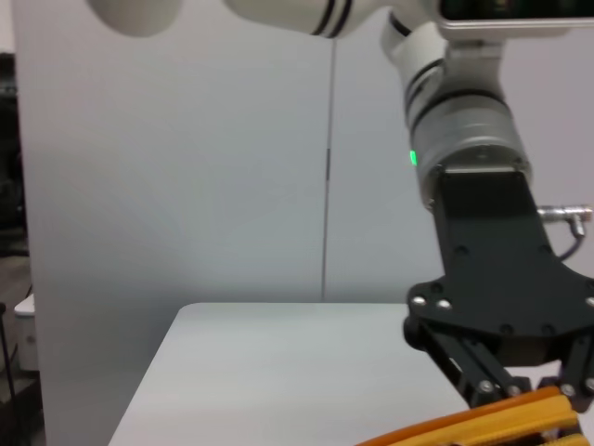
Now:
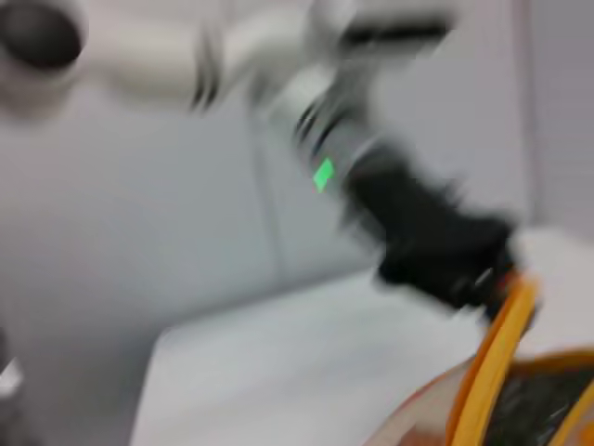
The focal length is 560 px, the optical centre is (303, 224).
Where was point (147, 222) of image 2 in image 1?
[191, 197]
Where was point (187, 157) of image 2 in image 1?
[248, 141]
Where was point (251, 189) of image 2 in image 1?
[305, 190]
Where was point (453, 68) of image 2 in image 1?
[555, 117]
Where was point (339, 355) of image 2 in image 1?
[353, 394]
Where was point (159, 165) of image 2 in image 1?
[218, 143]
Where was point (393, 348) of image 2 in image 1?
[414, 404]
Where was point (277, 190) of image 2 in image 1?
[332, 198]
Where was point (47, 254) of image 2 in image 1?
[84, 203]
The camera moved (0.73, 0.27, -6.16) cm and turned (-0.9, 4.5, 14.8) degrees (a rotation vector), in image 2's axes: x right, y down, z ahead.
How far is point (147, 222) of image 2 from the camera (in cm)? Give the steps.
Same point in image 1: (191, 197)
Lens distortion: small
With the camera's turn undone = (191, 197) rotated by (0.9, -4.5, -14.8) degrees = (140, 223)
Parallax in x = 140 - 147 = -7 px, too small to triangulate
Depth by eye ≈ 85.3 cm
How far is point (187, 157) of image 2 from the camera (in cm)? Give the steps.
Same point in image 1: (248, 141)
Lens distortion: small
With the camera's turn undone = (248, 141) rotated by (0.9, -4.5, -14.8) degrees = (183, 154)
Parallax in x = 183 - 187 = -4 px, too small to triangulate
Depth by eye ≈ 84.1 cm
